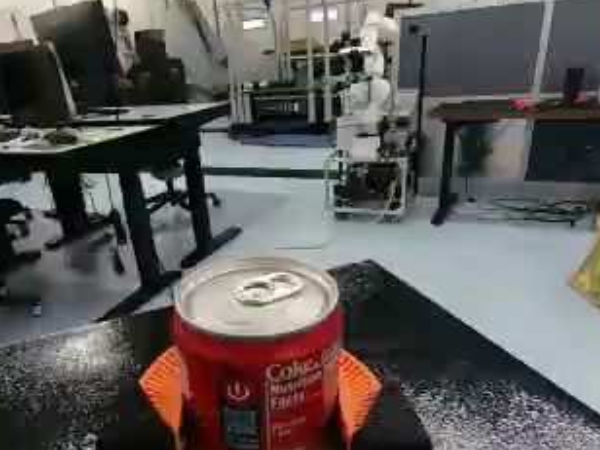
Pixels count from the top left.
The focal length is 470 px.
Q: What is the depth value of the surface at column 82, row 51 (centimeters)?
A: 229.0 centimeters.
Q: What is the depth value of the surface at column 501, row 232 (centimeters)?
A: 281.4 centimeters.
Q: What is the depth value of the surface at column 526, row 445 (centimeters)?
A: 27.6 centimeters.
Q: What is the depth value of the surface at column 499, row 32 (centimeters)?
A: 312.0 centimeters.
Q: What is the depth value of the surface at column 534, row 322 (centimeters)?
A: 189.0 centimeters.
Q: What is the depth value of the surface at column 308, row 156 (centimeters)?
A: 500.4 centimeters.
